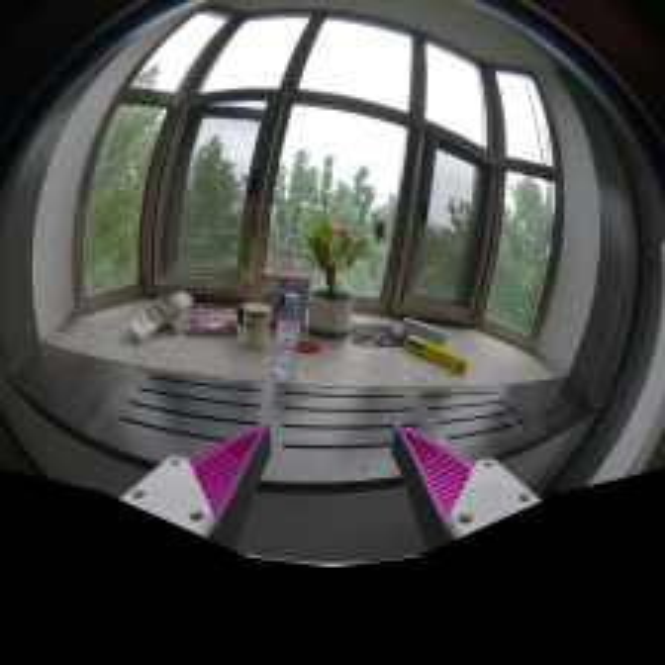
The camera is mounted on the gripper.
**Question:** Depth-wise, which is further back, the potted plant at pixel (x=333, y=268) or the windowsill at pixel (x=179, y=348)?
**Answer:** The potted plant

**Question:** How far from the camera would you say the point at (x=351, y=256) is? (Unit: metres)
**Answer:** Roughly 0.976 m

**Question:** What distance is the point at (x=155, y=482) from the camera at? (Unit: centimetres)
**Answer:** Roughly 7.1 cm

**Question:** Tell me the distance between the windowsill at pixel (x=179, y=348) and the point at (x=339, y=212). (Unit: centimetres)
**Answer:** Roughly 96.3 cm

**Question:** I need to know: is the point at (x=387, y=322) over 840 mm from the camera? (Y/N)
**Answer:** Y

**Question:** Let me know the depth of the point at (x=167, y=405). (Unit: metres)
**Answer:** Roughly 0.470 m

